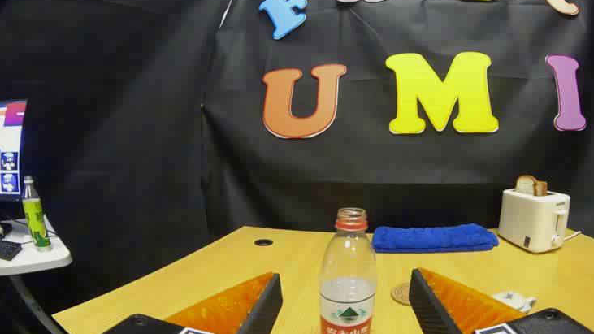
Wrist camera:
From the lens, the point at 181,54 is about 32 in away.
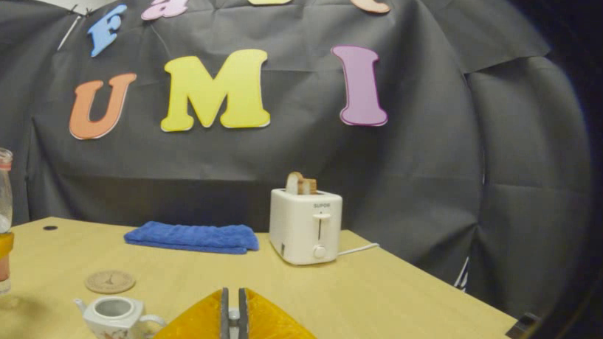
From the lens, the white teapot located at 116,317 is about 5 in away.
